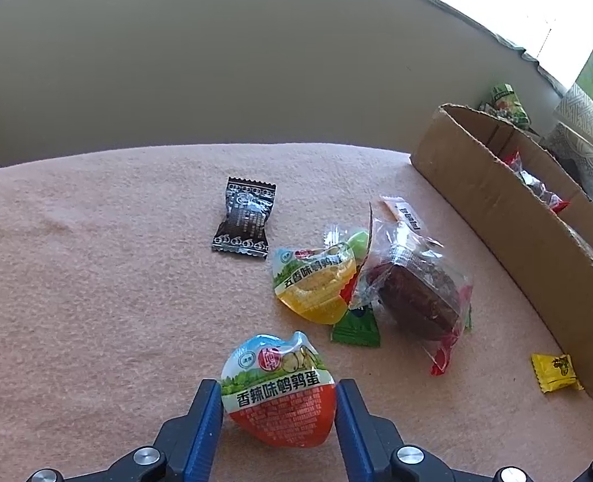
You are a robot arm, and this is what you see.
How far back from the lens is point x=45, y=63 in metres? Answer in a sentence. Seen from the camera, point x=45, y=63 lies at a depth of 0.41 m.
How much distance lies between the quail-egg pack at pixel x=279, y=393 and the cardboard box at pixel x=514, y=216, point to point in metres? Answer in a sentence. distance from the quail-egg pack at pixel x=279, y=393 to the cardboard box at pixel x=514, y=216 is roughly 0.21 m
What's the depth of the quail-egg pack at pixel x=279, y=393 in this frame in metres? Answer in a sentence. The picture puts the quail-egg pack at pixel x=279, y=393 at a depth of 0.11 m.
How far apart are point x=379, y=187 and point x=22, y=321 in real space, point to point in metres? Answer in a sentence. From point x=379, y=187 to point x=22, y=321 it is 0.24 m.
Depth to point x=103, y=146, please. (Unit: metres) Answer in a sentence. From the viewpoint of this photo, point x=103, y=146 is 0.56 m away.
